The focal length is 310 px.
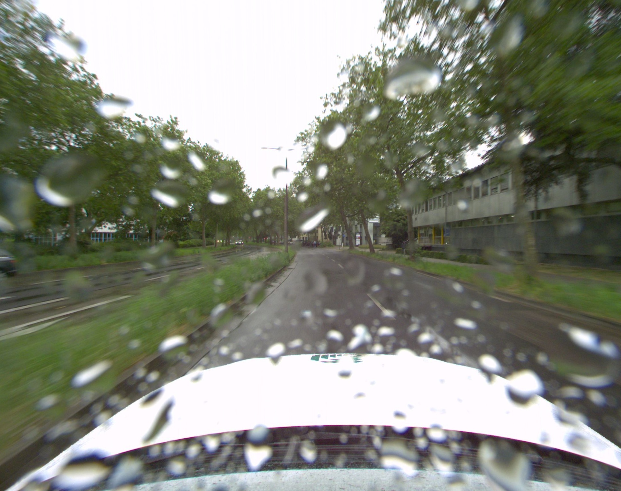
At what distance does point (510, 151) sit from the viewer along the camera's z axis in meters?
8.73

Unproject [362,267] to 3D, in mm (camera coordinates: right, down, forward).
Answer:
(3215, 1293, 18673)

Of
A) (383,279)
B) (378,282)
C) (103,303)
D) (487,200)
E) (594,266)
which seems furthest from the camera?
(487,200)

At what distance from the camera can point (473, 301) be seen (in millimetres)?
7799

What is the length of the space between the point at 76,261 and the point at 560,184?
30371 millimetres

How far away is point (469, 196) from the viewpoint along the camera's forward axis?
101ft

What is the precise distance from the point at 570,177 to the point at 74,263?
90.4 ft

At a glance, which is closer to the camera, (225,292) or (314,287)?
(225,292)

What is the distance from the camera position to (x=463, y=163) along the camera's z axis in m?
18.0

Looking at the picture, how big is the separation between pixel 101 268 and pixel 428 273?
67.9 ft

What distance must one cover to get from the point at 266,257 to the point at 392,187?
23467mm

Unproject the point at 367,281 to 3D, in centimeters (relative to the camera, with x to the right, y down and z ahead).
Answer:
(226, 139, 1204)

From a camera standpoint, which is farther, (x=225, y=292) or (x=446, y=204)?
(x=446, y=204)

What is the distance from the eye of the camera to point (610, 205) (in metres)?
16.2

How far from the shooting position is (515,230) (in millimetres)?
24277

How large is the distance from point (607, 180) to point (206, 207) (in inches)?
2108

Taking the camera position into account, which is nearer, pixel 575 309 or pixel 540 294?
pixel 575 309

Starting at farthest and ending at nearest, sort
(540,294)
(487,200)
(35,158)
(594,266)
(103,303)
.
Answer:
1. (487,200)
2. (35,158)
3. (594,266)
4. (103,303)
5. (540,294)

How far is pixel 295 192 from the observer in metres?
45.9

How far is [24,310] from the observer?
7495 mm

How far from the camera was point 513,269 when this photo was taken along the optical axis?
8.91 metres

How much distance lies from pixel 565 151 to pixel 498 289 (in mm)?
7300

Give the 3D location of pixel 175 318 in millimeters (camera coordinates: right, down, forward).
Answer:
(-2210, 1194, 5356)
